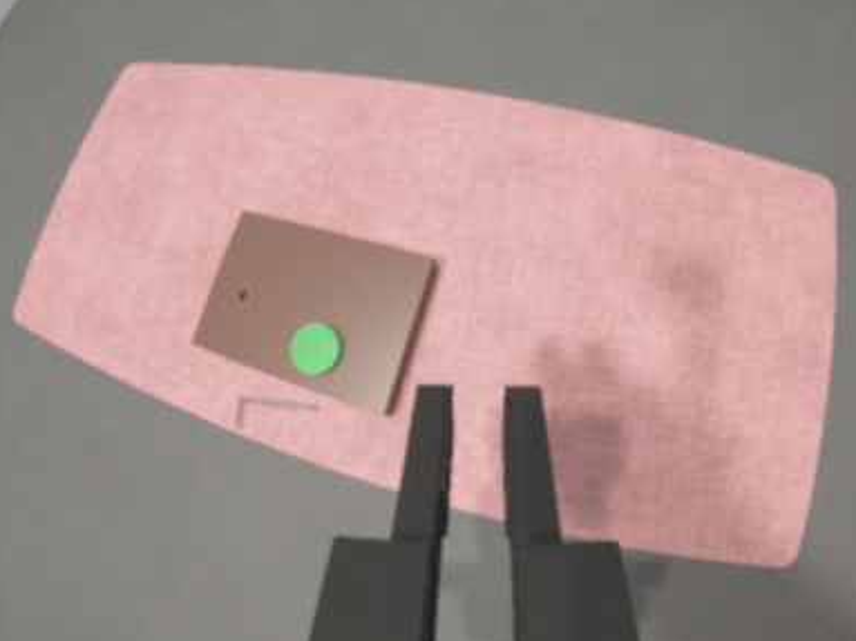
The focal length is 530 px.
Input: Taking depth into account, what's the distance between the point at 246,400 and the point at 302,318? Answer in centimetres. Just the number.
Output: 6.5
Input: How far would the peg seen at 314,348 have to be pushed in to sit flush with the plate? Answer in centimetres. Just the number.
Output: 0.7
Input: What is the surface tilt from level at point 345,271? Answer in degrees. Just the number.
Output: 0
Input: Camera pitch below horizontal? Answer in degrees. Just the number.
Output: 74
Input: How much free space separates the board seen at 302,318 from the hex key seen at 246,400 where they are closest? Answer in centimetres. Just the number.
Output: 0.8
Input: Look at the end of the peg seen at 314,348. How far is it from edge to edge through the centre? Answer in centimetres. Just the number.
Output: 2.8
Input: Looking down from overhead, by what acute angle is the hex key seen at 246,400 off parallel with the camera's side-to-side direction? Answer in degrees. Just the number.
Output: 4
